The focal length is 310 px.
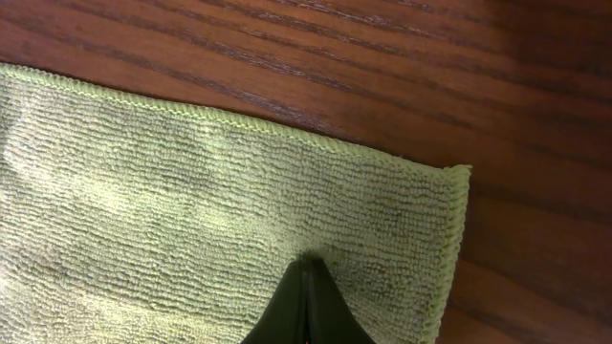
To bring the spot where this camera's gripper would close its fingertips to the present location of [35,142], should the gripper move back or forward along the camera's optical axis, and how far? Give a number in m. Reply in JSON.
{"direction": "forward", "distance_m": 0.019}

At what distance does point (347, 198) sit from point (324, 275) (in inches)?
1.00

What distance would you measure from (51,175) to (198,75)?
68 millimetres

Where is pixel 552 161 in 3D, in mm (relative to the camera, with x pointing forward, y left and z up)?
(86, -70, 3)

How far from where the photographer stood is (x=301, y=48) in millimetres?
96

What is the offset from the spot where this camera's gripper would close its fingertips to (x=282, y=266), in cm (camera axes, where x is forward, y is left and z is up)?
(0.6, 0.7, 0.4)

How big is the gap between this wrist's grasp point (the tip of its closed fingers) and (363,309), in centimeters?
2.1

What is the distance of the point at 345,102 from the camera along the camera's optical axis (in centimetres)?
9.5

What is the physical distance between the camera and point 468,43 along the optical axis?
3.47 inches

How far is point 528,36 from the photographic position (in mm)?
85

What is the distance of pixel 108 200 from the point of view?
110 millimetres

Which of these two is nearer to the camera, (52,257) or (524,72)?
(524,72)

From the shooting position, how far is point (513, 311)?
9.0cm

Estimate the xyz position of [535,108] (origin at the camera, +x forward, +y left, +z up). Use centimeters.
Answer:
(8.6, -6.5, 1.7)

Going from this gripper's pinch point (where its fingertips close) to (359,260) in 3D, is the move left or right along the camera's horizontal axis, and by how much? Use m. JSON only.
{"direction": "right", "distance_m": 0.017}

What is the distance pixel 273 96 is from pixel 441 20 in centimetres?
5.4

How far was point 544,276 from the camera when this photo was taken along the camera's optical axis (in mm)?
88

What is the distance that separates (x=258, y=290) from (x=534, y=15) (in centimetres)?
11.6

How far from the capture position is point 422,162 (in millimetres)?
92

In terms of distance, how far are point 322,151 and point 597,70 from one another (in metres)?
0.077

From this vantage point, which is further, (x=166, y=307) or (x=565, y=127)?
(x=166, y=307)

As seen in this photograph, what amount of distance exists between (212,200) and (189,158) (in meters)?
0.016

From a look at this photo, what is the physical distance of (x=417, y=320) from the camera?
0.308ft

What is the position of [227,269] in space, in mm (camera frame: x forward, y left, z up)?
(104, 26, -33)
